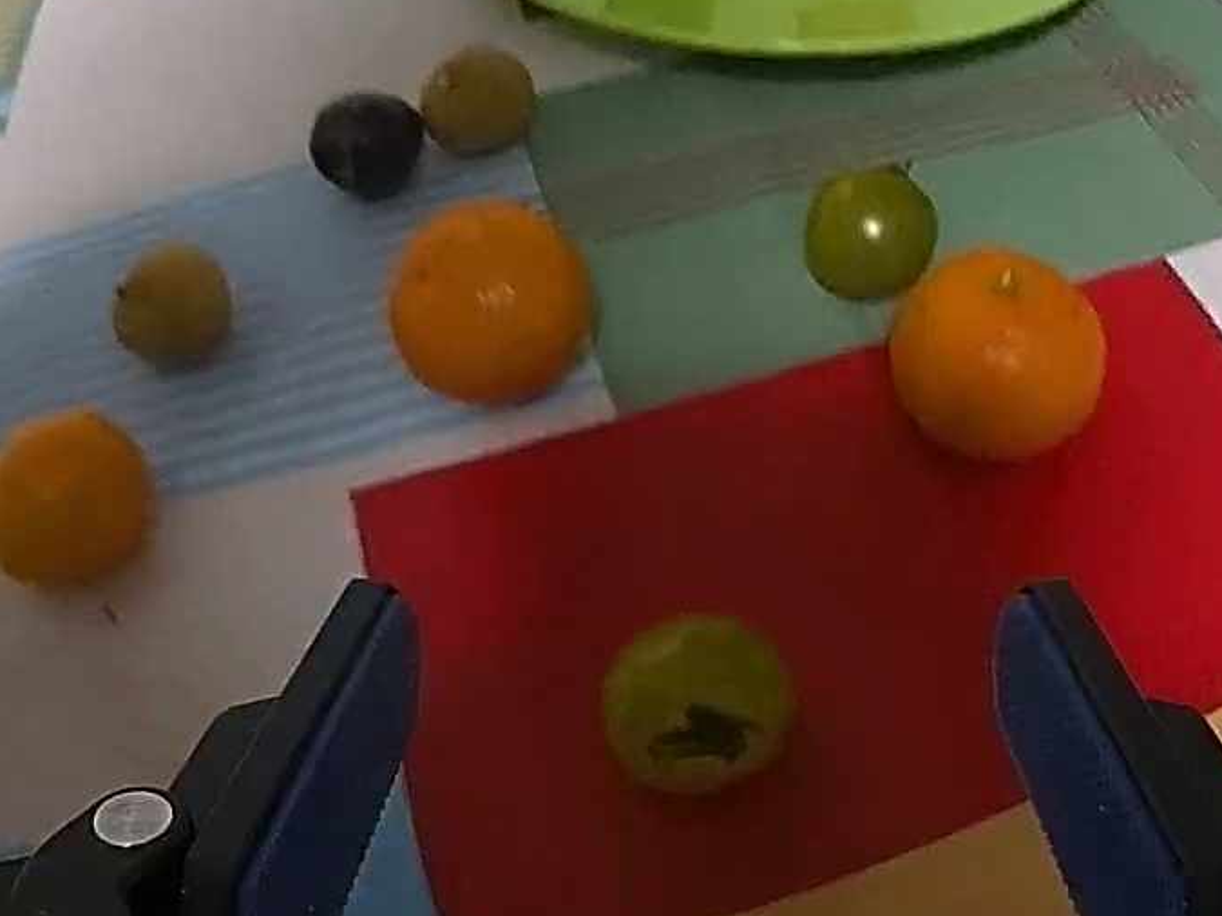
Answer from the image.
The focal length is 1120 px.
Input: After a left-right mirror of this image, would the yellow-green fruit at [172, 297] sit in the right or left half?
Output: right
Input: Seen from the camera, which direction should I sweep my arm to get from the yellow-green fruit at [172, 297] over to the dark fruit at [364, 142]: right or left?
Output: right
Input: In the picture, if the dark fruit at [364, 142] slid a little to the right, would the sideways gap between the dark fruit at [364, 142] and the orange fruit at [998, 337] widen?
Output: no
